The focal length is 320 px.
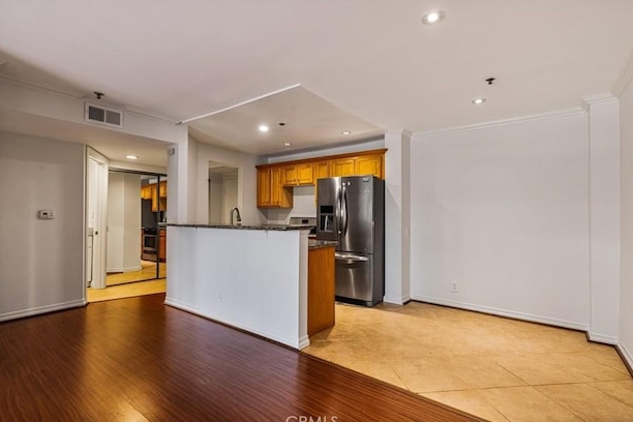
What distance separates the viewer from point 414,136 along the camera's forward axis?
15.3 feet

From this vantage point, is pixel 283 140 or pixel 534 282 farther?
pixel 283 140

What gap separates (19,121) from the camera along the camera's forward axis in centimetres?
333

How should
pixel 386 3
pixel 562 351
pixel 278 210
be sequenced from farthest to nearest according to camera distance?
pixel 278 210 > pixel 562 351 > pixel 386 3

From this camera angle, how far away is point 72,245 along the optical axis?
4.27m

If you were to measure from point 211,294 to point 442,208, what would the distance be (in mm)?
3259

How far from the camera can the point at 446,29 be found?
209 centimetres

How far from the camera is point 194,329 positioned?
3.45m

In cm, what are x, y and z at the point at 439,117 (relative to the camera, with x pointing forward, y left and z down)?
(393, -152, -116)

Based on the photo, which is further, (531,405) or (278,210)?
(278,210)

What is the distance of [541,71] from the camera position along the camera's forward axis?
268 centimetres

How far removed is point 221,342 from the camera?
10.1 feet

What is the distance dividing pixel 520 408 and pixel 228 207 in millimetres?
6779

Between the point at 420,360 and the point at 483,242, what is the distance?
6.79 ft

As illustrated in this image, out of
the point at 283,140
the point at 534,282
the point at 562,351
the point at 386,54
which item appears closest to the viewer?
the point at 386,54

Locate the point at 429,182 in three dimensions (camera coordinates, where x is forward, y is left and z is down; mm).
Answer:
(4547, -1628, -410)

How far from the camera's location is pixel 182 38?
225 centimetres

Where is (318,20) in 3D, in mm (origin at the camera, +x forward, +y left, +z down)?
(2011, -11, -1211)

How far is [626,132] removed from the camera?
286 centimetres

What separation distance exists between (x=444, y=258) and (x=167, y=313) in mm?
3738

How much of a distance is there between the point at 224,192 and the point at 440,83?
607 centimetres

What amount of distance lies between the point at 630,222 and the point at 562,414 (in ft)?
5.96

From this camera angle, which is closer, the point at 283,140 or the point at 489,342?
the point at 489,342
